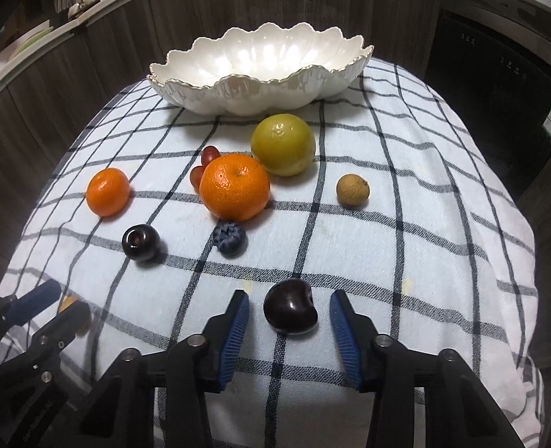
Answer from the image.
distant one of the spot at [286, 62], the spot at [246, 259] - the spot at [286, 62]
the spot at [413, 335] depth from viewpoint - 10.4 cm
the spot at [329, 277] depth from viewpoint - 13.2 cm
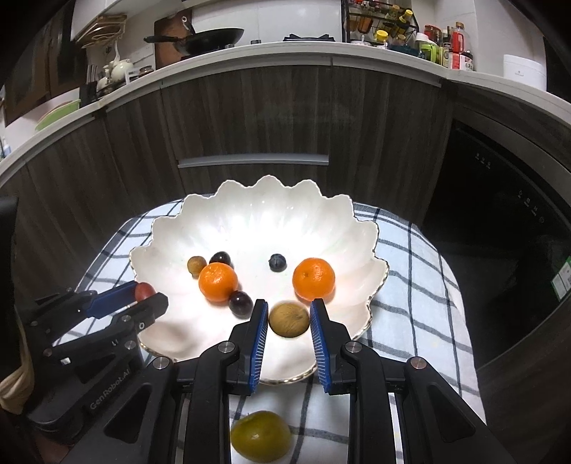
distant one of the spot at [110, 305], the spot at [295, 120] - the spot at [295, 120]
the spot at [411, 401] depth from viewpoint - 4.8 cm
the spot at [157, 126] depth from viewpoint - 63.4 cm
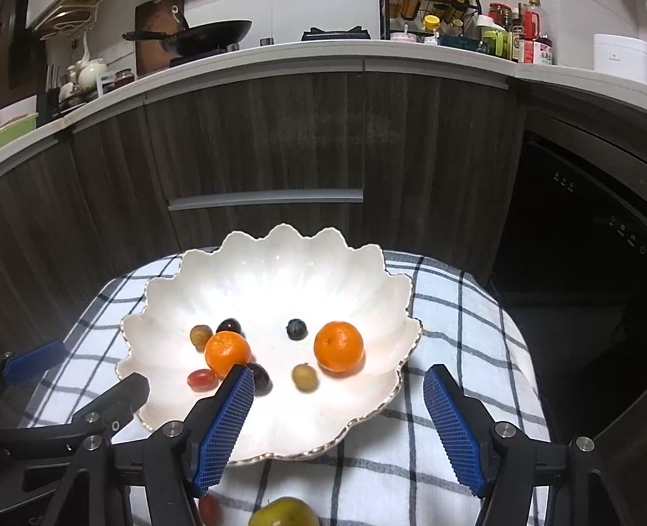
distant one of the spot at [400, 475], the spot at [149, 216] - the spot at [149, 216]
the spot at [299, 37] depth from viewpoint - 95.6 cm
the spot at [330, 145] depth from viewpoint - 70.1 cm
